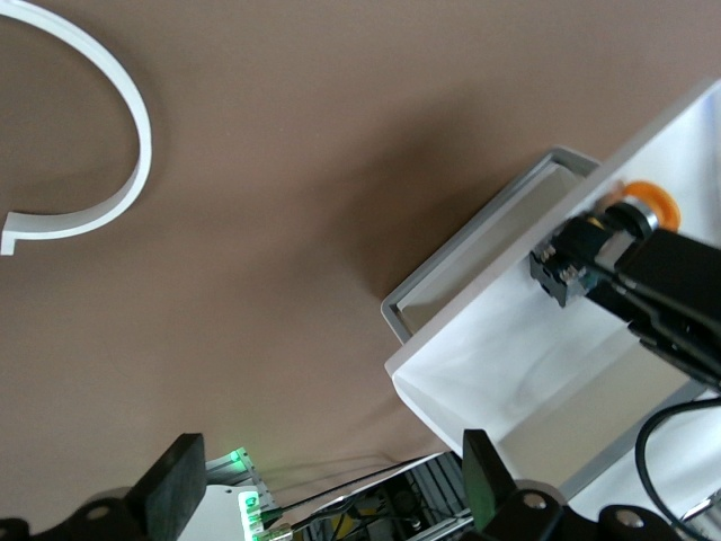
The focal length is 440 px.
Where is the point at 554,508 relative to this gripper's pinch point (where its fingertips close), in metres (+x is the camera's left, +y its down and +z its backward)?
(-0.055, -0.008, 0.064)

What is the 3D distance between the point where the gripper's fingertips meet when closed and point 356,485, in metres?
0.701

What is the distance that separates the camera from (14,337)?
1.282ft

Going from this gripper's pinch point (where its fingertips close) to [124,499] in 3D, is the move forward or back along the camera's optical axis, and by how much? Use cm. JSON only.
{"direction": "back", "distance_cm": 5.1}

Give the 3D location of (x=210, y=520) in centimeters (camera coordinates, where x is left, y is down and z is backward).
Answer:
(20.7, 32.9, -58.3)

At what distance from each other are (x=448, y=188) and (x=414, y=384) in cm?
24.7

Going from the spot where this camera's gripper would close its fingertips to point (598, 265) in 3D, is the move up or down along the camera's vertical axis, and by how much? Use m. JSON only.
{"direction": "up", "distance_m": 0.068}

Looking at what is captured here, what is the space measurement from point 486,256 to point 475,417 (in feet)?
0.646

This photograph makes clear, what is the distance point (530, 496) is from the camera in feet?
0.340

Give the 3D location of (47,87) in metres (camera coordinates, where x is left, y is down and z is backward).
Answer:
(0.219, -0.130, -0.299)

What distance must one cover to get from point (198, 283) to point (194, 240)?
0.049 meters

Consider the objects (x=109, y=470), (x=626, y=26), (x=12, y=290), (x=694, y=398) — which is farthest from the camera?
(x=109, y=470)

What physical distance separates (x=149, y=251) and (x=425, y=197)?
282 millimetres

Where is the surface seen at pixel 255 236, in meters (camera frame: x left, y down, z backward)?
(0.106, -0.038, -0.425)

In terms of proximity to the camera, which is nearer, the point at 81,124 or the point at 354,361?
the point at 81,124

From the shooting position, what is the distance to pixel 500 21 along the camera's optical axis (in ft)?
1.296

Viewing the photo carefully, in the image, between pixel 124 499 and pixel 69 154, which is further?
pixel 69 154

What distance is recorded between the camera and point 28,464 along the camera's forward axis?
0.480 meters

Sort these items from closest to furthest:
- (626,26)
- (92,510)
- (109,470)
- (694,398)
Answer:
1. (92,510)
2. (694,398)
3. (626,26)
4. (109,470)

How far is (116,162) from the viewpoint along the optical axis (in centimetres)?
34.2

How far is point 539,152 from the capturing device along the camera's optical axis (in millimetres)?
501

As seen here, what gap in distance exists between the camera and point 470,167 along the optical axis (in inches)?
18.78

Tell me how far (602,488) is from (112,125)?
46.6cm

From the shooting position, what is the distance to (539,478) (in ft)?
1.140

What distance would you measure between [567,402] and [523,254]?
0.552 ft

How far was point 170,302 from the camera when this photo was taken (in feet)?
1.415
